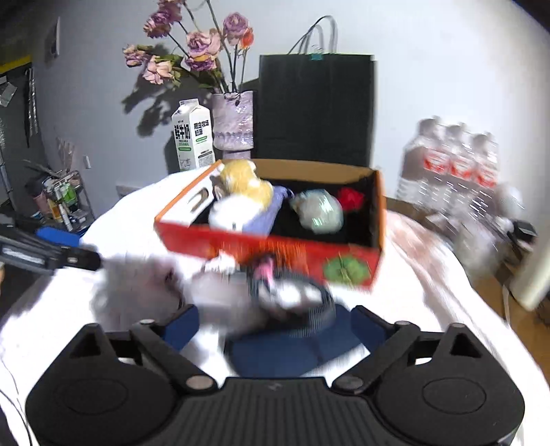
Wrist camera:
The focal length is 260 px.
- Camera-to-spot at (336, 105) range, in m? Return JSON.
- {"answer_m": 0.429}
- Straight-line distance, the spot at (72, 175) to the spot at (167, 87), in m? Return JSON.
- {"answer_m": 1.177}
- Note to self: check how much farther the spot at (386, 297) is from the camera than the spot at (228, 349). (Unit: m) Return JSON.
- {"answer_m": 0.072}
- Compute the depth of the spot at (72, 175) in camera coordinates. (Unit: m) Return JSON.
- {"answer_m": 1.275}
